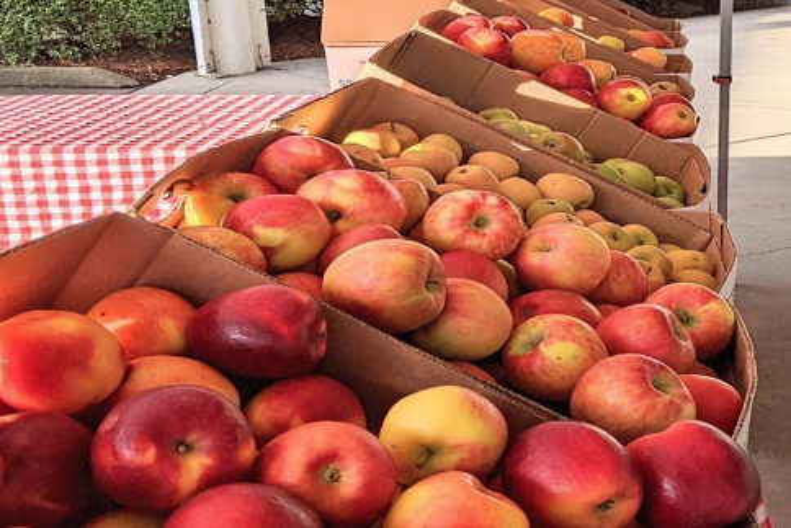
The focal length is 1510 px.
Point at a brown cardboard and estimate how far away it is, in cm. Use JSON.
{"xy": [533, 107], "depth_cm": 176.9}
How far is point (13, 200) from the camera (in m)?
1.838
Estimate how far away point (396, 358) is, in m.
1.076
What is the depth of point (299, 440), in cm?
98.2
